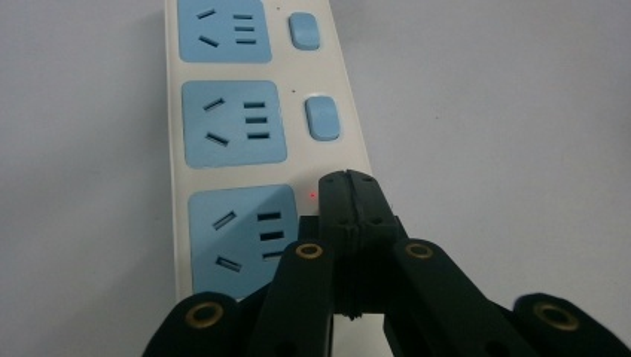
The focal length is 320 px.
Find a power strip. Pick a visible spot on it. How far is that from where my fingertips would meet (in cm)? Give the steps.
Where the fingertips would meet: at (344, 197), depth ≈ 11.2 cm
Power strip: at (265, 130), depth ≈ 11.5 cm
Ahead = object depth - fingertip depth = 11.5 - 11.2 = 0.3 cm
Right of the fingertips ≈ -2.8 cm
Down from the fingertips ≈ -2.4 cm
Total distance = sqrt(ahead^2 + right^2 + down^2) = sqrt(0.3^2 + (-2.8)^2 + (-2.4)^2) = 3.7 cm
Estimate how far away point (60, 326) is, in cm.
10.5
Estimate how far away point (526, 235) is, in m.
0.162
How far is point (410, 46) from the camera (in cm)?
18.9
